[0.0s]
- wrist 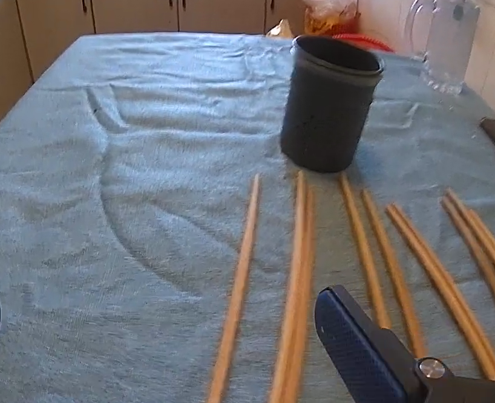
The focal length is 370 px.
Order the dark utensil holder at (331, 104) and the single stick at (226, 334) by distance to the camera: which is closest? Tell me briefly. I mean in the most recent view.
The single stick, it seems.

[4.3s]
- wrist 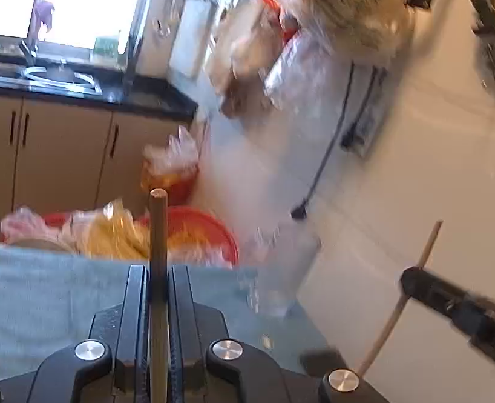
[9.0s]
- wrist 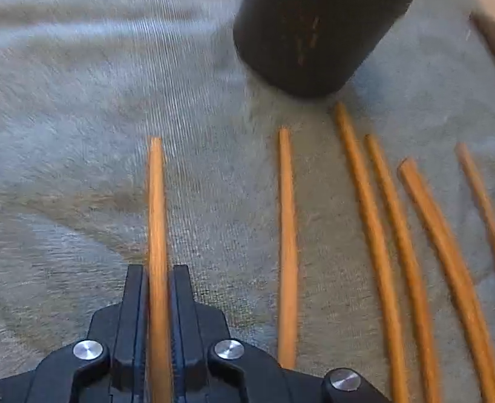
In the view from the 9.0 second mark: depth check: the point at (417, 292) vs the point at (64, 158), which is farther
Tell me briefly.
Probably the point at (417, 292).

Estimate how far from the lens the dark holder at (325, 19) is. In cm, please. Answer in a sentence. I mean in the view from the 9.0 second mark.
I'd estimate 14.9 cm.

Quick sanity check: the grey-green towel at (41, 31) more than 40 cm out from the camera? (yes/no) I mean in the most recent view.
No

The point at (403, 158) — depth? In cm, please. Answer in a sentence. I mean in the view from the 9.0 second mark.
I'd say 21.1 cm.

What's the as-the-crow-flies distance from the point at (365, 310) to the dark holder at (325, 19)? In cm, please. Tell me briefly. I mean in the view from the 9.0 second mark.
Roughly 13.2 cm in a straight line.

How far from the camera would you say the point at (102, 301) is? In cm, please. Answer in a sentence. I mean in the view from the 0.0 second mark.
It's about 20.8 cm away.

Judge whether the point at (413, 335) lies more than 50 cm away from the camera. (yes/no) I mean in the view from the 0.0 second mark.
No

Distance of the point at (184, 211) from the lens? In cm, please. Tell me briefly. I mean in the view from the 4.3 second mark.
About 109.3 cm.

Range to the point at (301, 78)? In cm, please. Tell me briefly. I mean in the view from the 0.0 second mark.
28.8 cm, roughly.

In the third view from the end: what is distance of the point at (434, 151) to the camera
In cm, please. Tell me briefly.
Around 38.8 cm.

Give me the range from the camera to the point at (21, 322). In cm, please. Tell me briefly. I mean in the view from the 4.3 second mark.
Roughly 40.9 cm.

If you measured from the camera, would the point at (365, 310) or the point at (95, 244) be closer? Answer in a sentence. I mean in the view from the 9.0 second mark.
That would be the point at (95, 244).

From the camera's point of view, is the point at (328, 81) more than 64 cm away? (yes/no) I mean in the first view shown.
No

